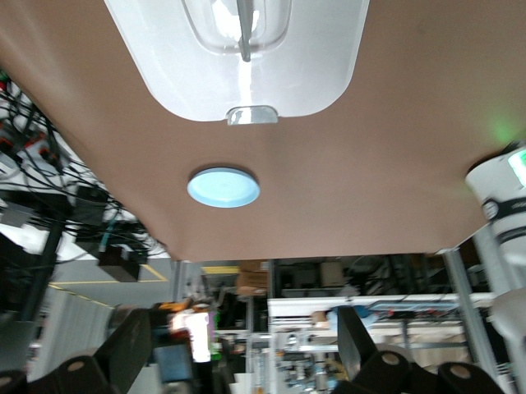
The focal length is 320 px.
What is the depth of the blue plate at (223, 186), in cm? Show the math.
Physical size: about 18.6 cm
Opposite edges: (187, 187), (259, 187)
Size in the image = 259 - 187 = 72 px
Distance = focal length * physical size / size in the image = 320 * 18.6 / 72 = 82.7 cm
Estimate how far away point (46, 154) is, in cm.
69.2
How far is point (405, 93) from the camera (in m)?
0.58
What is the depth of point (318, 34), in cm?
31.0
